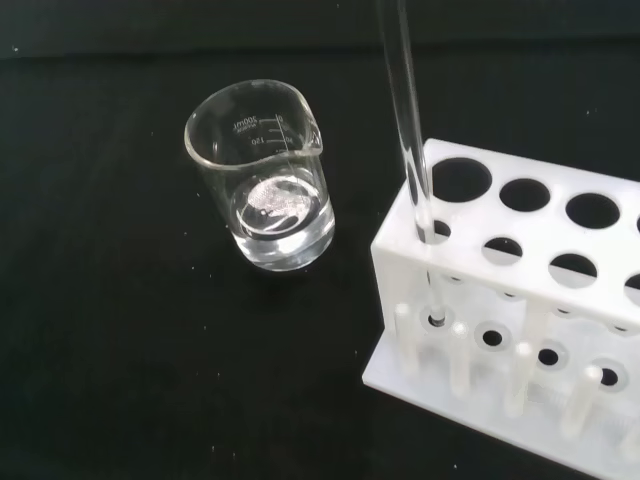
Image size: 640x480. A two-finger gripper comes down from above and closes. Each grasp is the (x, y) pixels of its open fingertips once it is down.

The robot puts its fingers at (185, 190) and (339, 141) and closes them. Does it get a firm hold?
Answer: Yes

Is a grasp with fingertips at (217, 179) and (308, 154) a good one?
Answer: No

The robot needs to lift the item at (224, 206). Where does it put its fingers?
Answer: [[184, 187], [335, 134]]

